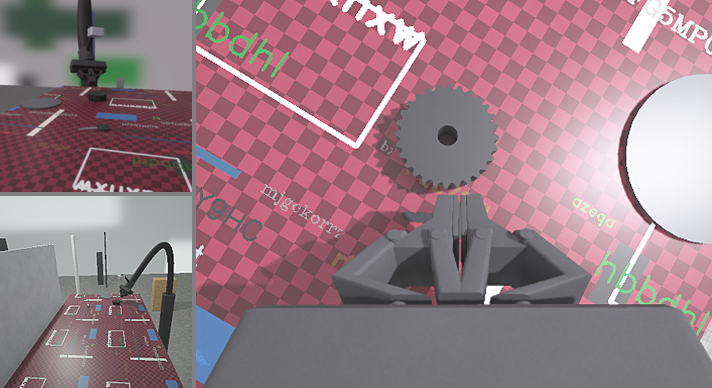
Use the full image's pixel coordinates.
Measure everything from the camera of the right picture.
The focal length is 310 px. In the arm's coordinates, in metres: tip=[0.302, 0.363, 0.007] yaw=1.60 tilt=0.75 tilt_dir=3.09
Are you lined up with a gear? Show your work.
Gear: at (451, 122)
Where the gripper would land if lowered straight down: (454, 212)
Error right in the image ≈ -0.003 m
Error up in the image ≈ 0.046 m
Image right, in the arm's axes = (cos(yaw), sin(yaw)) = (cos(1.60), sin(1.60)) = (-0.029, 1.000)
Image up, in the arm's axes = (-sin(yaw), cos(yaw)) = (-1.000, -0.029)
Move = error right × image right + error up × image up = -0.003 × (-0.029, 1.000) + 0.046 × (-1.000, -0.029) = (-0.046, -0.004) m
New position = tip + move = (0.302, 0.363) + (-0.046, -0.004) = (0.256, 0.359) m
Distance to move = √((-0.046)² + (-0.004)²) = 0.046 m
Lined up (within 0.02 m)? 0.046 ≥ 0.02, so no
